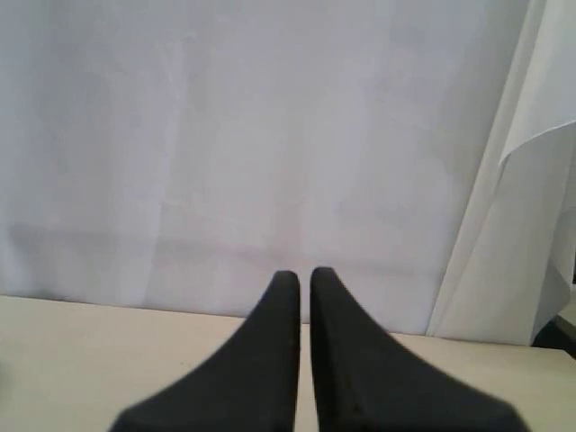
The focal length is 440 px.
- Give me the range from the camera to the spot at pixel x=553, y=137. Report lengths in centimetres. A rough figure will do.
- 67 cm
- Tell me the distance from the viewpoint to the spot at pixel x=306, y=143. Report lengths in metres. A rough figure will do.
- 0.68 m
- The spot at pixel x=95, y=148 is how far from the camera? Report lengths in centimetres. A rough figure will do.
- 67 cm
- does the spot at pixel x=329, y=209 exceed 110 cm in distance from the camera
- no
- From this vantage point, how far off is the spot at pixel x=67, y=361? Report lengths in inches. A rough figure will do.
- 22 in
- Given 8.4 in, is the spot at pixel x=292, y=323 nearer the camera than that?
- yes
